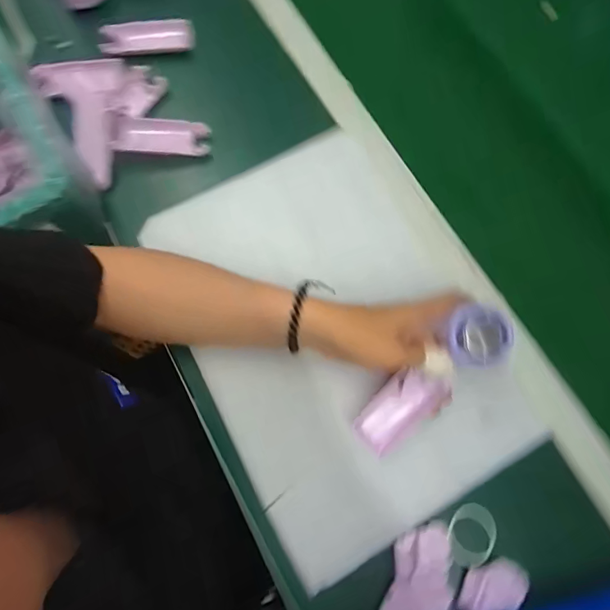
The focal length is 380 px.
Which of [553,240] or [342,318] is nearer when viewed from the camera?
[342,318]

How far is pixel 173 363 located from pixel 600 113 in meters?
0.694

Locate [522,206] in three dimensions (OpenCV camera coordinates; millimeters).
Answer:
(374, -169, 659)

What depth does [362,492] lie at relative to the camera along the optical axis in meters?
0.360

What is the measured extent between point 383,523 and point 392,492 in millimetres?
28

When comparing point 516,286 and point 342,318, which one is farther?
point 516,286

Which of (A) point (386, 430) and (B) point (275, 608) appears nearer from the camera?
(A) point (386, 430)

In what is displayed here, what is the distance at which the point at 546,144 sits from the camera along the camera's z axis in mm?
611

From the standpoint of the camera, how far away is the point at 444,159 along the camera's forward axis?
27.10 inches

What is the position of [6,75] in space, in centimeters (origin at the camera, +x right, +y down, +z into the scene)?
(-30.5, -23.4, 39.2)

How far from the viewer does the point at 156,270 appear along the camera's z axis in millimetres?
333

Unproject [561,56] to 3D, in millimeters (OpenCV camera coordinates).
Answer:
(370, -359, 554)

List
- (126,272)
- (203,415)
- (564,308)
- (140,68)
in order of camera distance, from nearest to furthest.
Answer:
1. (126,272)
2. (203,415)
3. (140,68)
4. (564,308)

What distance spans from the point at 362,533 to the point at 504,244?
21.81 inches

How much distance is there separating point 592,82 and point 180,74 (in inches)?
23.14

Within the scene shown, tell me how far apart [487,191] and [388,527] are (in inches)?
22.50

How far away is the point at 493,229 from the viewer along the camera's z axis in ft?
2.259

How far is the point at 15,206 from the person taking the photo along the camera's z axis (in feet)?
1.173

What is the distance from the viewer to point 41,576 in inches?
6.80

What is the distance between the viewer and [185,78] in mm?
519

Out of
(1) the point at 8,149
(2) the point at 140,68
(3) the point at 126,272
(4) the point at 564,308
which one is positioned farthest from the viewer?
(1) the point at 8,149

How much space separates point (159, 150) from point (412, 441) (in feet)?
1.389

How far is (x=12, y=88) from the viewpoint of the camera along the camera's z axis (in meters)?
0.389
